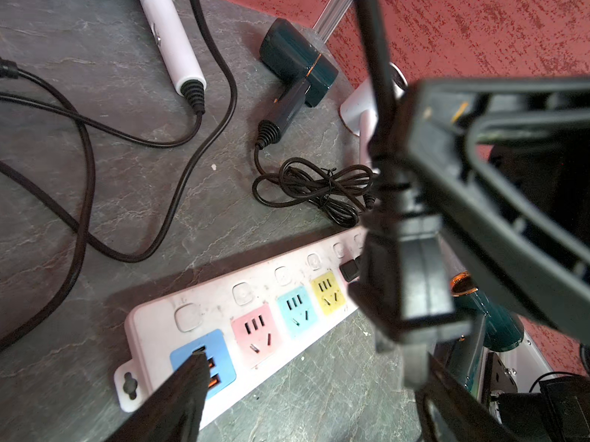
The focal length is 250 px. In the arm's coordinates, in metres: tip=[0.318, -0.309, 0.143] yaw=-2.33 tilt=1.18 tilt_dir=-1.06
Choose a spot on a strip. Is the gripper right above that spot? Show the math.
Strip: pixel (150, 331)
Where the gripper would land: (309, 362)
Offset right in the picture ≈ -0.046 m
Offset up in the picture ≈ 0.024 m
Picture right, in the arm's axes = (cos(yaw), sin(yaw)) = (cos(-2.33), sin(-2.33)) = (-0.688, -0.725)
Picture up, in the arm's axes = (-sin(yaw), cos(yaw)) = (0.725, -0.688)
Move = offset right × picture right + offset up × picture up = -0.046 × (-0.688, -0.725) + 0.024 × (0.725, -0.688) = (0.049, 0.017) m
Target = tip + move = (0.318, -0.309) + (0.049, 0.017) = (0.367, -0.292) m
Length of the move = √(0.049² + 0.017²) = 0.052 m
Lined up (within 0.02 m)? 0.052 ≥ 0.02, so no
